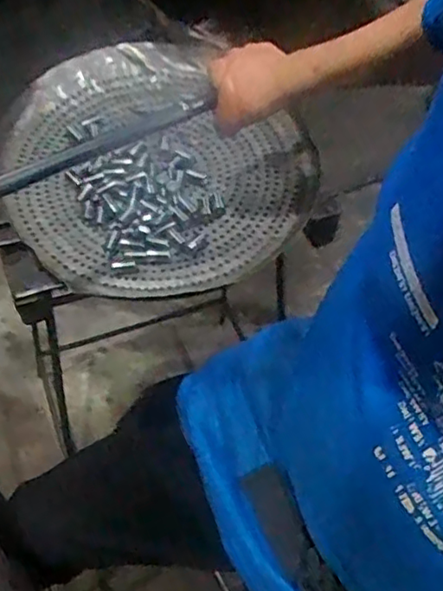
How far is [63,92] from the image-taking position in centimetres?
85.2

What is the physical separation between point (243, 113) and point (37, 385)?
3.269 feet

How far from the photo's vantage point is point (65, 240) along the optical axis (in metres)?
0.72

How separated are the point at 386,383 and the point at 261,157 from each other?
0.52m

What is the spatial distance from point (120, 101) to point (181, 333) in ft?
2.30

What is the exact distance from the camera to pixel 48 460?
121.8cm

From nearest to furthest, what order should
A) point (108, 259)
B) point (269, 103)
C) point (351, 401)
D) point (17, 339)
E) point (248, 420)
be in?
1. point (351, 401)
2. point (248, 420)
3. point (269, 103)
4. point (108, 259)
5. point (17, 339)

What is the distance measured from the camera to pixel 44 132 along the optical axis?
82.4 cm

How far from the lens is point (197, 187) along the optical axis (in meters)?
0.78

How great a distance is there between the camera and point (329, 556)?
1.353 ft

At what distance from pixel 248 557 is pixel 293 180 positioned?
1.481 ft

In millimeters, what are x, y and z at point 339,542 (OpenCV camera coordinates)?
(76, 159, 390)

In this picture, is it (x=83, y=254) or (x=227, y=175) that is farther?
(x=227, y=175)

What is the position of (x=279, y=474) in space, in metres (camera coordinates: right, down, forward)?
(0.044, 0.138, 0.471)

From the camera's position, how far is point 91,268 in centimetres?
70.9

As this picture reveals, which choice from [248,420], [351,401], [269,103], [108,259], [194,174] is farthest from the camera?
[194,174]

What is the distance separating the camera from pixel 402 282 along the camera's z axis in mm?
295

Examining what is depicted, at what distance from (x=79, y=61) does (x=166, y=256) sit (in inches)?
13.03

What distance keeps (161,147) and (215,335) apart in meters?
0.73

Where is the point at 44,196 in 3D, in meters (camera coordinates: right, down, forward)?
(-0.216, -0.120, 0.751)

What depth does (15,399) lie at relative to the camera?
1.38 m

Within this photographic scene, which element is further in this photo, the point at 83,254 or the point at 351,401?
the point at 83,254

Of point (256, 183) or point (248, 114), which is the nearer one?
point (248, 114)
